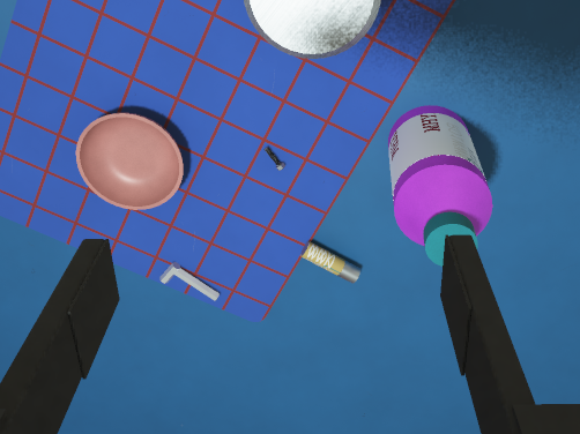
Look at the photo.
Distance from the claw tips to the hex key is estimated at 17.2in.
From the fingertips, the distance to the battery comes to 15.7in.
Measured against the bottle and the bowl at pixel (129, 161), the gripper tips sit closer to the bottle.
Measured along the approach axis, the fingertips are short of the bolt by 13.3in.
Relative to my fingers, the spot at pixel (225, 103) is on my left.
